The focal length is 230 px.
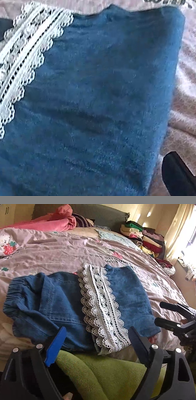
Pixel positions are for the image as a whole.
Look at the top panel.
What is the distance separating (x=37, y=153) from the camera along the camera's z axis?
16.4cm

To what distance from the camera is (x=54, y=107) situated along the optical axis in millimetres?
183

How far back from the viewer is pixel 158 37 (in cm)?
19.3

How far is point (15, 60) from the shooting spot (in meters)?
0.204

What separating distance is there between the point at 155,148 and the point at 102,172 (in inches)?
1.52

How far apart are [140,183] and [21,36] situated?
180 millimetres

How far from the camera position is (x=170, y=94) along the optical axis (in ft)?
0.550

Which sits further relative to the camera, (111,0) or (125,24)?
(111,0)

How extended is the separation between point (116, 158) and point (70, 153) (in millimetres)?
34

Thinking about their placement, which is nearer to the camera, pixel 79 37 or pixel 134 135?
pixel 134 135

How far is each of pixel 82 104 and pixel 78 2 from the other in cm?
20.4

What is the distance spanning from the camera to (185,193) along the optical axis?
85mm

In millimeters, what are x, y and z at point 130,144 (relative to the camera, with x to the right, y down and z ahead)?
(23, 32, 153)

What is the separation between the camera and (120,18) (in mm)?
227

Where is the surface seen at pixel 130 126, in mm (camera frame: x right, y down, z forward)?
(23, 20, 160)

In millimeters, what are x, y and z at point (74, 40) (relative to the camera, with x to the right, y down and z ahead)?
(-22, -56, 215)

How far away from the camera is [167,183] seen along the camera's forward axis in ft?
0.335

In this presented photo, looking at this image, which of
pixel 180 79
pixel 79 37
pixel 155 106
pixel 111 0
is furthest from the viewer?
pixel 111 0

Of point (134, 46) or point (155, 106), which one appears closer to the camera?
point (155, 106)

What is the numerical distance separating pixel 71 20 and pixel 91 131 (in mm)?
127

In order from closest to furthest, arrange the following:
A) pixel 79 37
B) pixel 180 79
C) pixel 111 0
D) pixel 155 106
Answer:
1. pixel 155 106
2. pixel 180 79
3. pixel 79 37
4. pixel 111 0

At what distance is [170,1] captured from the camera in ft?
0.953
